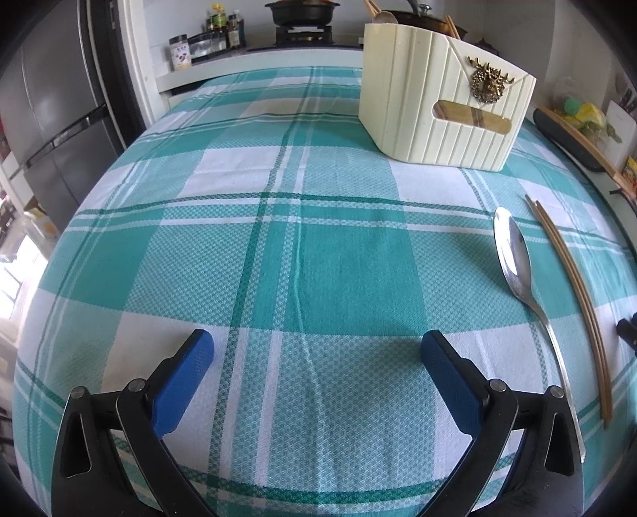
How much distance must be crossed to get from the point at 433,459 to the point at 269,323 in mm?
103

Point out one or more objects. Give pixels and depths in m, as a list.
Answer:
- spoon [518,267]: 0.117 m

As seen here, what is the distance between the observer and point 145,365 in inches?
3.84

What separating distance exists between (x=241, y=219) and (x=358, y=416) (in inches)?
5.25

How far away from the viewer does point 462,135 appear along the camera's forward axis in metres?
0.170

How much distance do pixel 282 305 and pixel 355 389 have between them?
0.054 m

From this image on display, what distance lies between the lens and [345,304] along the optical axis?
0.121 meters

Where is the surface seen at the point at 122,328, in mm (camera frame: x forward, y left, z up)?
(108, 115, -38)

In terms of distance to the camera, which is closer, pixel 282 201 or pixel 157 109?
pixel 282 201

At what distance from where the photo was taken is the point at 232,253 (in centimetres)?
13.9

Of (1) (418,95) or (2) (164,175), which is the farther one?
(2) (164,175)

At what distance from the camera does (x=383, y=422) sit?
8.7cm

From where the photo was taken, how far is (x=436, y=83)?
13.2 cm

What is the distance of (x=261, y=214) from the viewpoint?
15.8cm

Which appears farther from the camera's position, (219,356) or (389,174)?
(389,174)

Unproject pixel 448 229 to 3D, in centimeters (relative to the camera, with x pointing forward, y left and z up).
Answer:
(15.2, -9.1, 2.3)

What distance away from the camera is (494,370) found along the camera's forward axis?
0.095 metres

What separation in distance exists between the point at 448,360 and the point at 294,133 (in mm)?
240
